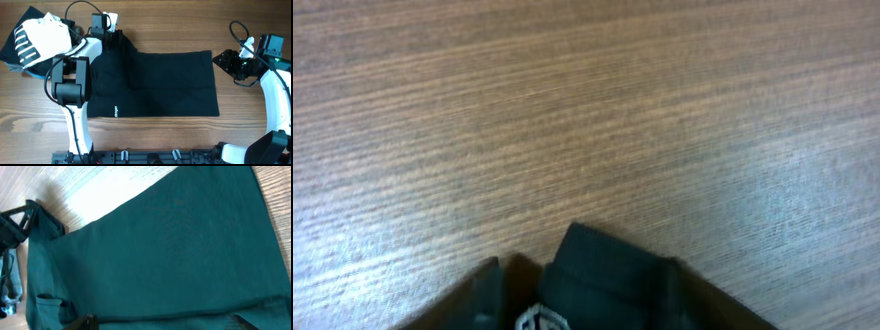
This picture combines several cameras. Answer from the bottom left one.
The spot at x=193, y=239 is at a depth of 25.3 centimeters.
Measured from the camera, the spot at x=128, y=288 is 33.7 centimeters away.
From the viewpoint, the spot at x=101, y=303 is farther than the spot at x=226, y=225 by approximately 16.2 centimeters.
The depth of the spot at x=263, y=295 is 20.8 centimeters.
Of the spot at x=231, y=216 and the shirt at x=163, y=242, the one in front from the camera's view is the spot at x=231, y=216.
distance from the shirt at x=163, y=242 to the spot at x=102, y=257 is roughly 13.3 centimeters
